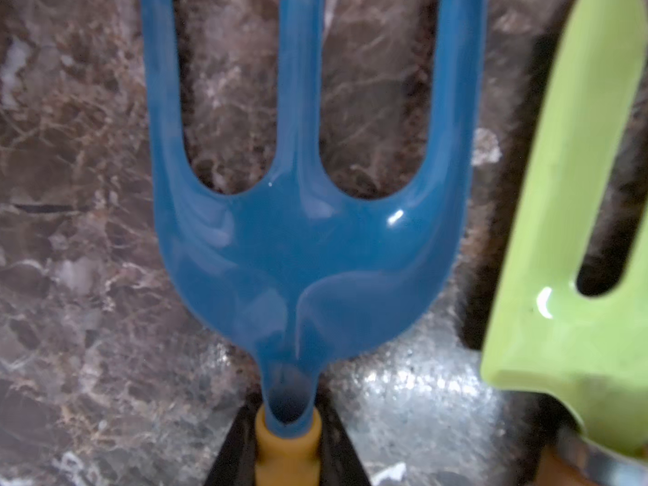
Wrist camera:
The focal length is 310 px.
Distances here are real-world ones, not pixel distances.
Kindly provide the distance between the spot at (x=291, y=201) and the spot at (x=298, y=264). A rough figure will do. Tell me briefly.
15 millimetres or so.
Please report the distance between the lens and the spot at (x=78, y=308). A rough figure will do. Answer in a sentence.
The depth is 81 millimetres.
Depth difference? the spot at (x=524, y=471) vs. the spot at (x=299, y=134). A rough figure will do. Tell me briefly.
By about 28 millimetres.
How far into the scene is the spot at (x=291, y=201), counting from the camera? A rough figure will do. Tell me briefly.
72 millimetres.
